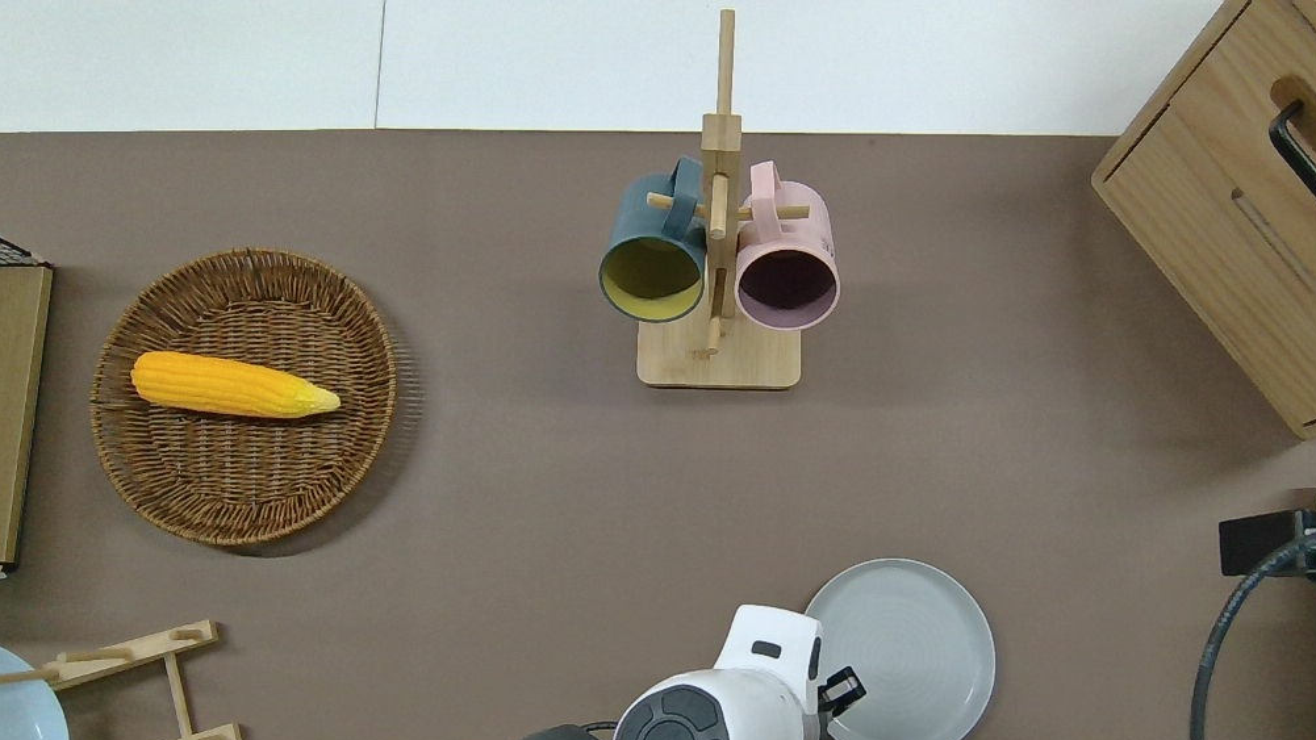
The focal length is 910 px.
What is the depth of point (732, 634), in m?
0.670
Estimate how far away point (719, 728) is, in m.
0.513
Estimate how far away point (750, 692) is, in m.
0.565
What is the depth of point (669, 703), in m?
0.523
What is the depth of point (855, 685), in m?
0.750
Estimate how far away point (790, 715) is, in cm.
61.2
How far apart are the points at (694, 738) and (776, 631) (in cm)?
16.2
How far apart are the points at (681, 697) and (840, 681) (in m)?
0.266
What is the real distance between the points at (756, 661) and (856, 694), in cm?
13.4
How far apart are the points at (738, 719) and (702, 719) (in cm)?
2.3
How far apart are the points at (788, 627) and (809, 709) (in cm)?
5.9
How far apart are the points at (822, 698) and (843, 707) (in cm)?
6.7
